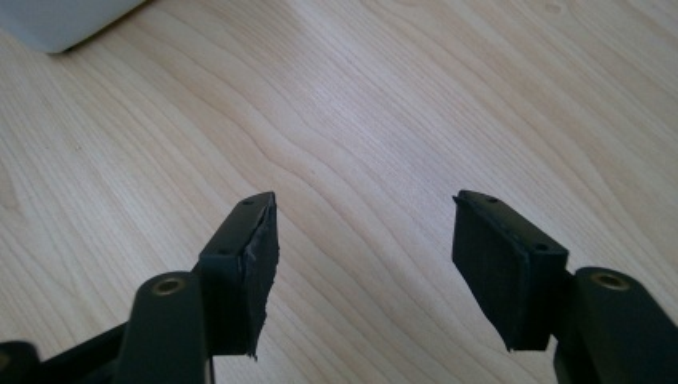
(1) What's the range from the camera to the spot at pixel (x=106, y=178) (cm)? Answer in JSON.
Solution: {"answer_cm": 17.3}
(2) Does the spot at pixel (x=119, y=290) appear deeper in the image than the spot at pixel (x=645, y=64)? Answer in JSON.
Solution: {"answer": false}
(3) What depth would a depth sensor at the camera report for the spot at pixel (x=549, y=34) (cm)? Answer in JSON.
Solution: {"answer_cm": 20.3}
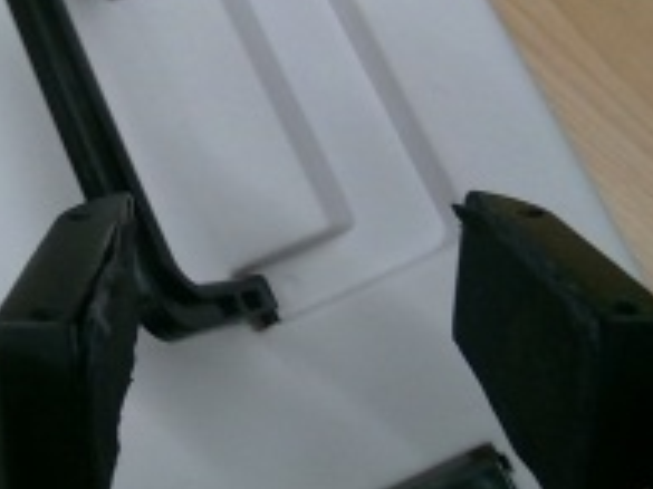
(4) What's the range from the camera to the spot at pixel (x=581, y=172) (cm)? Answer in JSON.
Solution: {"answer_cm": 18.6}
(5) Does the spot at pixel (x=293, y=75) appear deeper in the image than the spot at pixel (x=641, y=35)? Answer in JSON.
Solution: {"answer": false}
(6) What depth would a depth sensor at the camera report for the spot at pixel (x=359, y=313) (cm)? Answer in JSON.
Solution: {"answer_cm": 17.4}
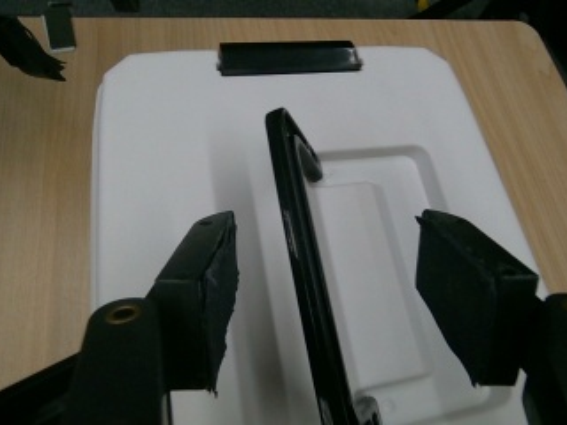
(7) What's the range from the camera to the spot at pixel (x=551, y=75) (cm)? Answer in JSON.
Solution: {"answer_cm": 41.9}
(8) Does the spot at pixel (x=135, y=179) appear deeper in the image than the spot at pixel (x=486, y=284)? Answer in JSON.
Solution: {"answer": true}
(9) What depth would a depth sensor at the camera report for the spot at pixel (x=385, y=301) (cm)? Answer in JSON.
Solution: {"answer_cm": 14.9}
